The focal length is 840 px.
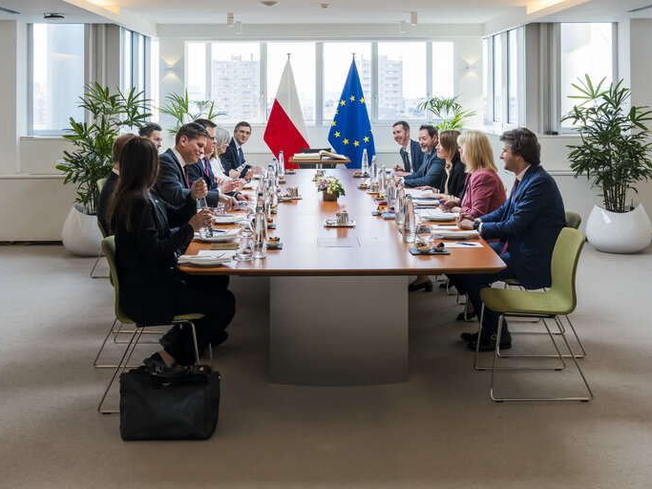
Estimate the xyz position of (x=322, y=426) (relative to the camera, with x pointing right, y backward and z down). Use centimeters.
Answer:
(-2, -374, 81)

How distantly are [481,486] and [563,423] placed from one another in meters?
0.82

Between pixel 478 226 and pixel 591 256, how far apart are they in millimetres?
3556

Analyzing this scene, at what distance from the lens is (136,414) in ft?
11.7

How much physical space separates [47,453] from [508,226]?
2.72 m

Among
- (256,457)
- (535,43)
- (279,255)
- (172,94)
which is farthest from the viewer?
(172,94)

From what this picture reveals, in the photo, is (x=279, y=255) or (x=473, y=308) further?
(x=473, y=308)

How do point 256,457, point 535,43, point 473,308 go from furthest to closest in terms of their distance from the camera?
1. point 535,43
2. point 473,308
3. point 256,457

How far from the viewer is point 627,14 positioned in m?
8.93

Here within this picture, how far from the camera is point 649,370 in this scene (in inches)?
182

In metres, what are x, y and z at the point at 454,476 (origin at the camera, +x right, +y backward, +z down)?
(0.49, -3.23, 0.89)

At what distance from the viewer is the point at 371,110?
1344cm

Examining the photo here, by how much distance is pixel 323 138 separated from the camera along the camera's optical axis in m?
13.5

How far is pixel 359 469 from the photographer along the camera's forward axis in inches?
130

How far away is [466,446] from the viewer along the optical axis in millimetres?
3517

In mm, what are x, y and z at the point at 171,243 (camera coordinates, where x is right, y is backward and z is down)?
(-733, -3983, -7)

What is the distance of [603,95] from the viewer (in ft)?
27.9

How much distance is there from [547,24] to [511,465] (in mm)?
7658

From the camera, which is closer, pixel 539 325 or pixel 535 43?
pixel 539 325

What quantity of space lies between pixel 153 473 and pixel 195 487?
0.73 ft

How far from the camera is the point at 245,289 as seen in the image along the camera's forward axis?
659 cm

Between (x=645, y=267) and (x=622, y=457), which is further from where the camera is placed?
(x=645, y=267)

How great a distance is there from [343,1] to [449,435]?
7.00 meters
